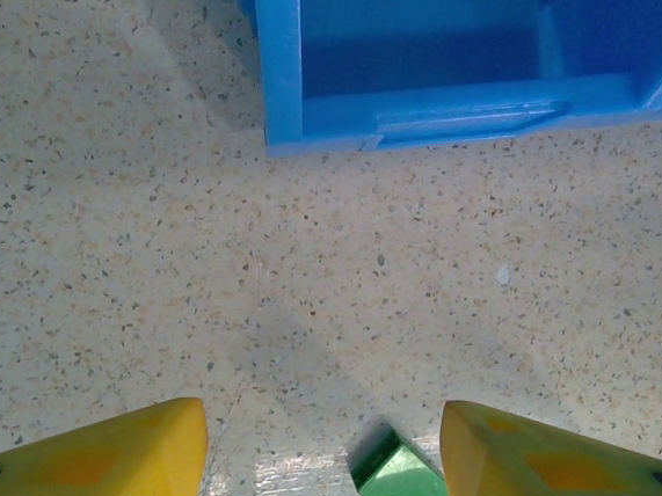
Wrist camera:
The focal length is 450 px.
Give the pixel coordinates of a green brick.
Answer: x=401, y=488
